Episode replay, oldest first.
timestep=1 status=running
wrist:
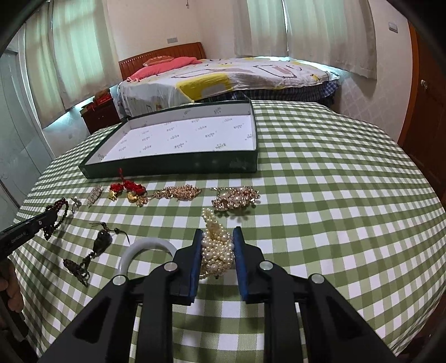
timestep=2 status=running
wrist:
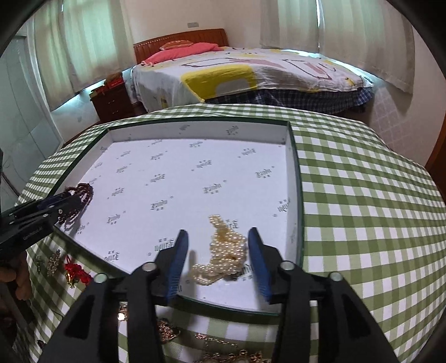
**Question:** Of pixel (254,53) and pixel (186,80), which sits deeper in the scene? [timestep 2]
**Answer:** My answer is pixel (254,53).

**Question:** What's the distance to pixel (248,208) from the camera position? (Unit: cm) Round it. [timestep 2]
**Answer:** 16cm.

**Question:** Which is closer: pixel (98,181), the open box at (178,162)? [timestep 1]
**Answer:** Going with the open box at (178,162).

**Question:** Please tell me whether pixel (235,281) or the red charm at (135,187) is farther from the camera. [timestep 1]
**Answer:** The red charm at (135,187) sits farther back.

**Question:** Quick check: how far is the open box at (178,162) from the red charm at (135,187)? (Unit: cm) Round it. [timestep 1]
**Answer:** Roughly 7cm in a straight line.

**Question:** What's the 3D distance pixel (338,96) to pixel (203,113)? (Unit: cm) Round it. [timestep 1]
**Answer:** About 153cm.

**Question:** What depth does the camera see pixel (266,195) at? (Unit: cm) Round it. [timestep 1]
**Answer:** Close to 19cm.

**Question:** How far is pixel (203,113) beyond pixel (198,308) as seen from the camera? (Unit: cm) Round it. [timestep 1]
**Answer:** Depth difference is 25cm.

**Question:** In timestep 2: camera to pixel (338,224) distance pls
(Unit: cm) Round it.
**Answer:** Maybe 13cm.

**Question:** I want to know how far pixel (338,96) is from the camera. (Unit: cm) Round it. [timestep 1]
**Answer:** Roughly 108cm from the viewpoint.

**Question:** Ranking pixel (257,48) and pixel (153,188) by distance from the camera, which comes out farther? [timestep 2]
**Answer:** The more distant is pixel (257,48).

